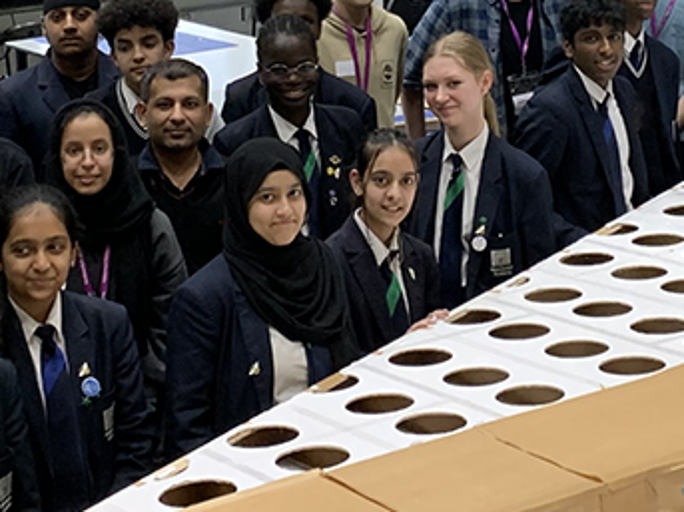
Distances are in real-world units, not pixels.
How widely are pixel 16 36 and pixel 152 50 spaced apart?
5203 millimetres

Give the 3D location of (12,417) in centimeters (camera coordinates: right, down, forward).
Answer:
(-53, 26, 316)

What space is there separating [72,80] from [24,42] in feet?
14.4

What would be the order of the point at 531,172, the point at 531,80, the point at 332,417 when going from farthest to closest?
the point at 531,80 > the point at 531,172 > the point at 332,417

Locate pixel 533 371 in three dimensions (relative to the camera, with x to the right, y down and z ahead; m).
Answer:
(0.26, 0.16, 2.72)

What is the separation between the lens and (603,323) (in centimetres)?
291

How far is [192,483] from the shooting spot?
240cm

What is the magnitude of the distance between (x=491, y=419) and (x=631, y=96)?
2.30 m

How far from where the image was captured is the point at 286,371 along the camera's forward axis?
3500mm

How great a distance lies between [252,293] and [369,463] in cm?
126

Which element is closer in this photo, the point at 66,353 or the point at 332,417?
the point at 332,417

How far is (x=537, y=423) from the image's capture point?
2.35 m

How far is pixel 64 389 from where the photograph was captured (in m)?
3.35

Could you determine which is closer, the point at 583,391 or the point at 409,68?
the point at 583,391

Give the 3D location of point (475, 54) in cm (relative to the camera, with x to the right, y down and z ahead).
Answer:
(29, -43, 423)

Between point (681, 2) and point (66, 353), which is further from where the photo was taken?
point (681, 2)

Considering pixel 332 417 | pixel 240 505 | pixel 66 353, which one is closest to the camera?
pixel 240 505

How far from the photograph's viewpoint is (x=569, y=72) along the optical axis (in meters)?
4.61

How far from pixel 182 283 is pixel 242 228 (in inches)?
8.7

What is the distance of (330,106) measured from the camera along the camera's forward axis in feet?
15.4

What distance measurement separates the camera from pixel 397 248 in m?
3.79

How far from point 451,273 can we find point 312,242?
0.62 metres

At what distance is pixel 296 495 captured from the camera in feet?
7.10
